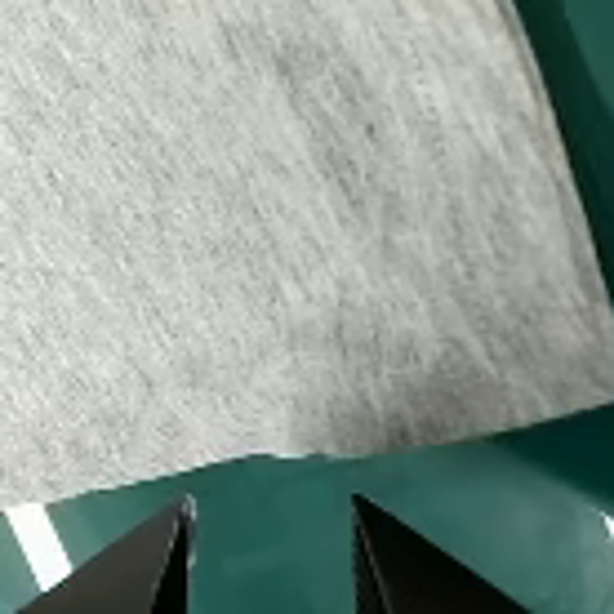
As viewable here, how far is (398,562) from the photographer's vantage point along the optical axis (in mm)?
136

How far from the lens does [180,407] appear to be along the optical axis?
0.665 feet

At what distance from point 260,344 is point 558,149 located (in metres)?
0.06

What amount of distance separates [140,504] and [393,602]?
101 mm

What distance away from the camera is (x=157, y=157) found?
191mm

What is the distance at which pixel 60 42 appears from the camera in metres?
0.20

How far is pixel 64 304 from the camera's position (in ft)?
0.70

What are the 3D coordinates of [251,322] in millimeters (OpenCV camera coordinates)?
(-10, 3, 188)

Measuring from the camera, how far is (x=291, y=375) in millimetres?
185

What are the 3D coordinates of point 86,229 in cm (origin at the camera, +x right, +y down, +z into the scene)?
(-4.4, -1.6, 20.4)

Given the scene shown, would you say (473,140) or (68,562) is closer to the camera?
(473,140)

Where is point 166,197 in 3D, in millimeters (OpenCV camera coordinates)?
(-26, -21, 192)

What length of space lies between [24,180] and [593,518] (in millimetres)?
128

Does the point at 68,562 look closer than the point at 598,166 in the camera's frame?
No

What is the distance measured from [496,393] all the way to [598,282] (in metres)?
0.02

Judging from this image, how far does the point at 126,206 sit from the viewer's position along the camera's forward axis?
0.20m

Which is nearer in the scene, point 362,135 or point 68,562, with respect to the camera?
point 362,135

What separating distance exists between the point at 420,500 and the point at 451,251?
0.05 metres

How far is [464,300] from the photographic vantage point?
0.529ft

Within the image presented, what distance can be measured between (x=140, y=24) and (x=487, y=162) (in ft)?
0.23

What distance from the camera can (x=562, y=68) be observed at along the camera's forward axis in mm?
154
